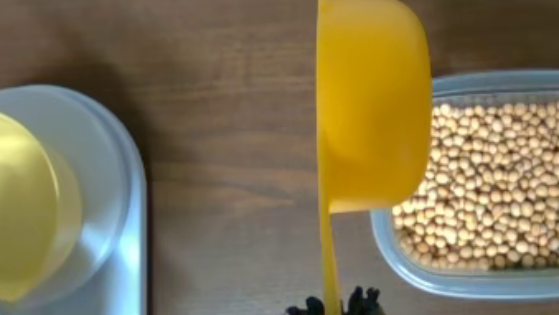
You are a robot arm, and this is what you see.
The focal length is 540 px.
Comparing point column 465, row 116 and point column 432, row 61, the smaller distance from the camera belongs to point column 465, row 116.
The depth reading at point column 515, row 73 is 11.1 inches.
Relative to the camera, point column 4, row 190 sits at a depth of 14.0 inches.
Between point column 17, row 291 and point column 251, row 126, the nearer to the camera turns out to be point column 17, row 291.
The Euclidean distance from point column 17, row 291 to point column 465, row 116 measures 10.9 inches.
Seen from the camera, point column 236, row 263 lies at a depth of 14.4 inches.
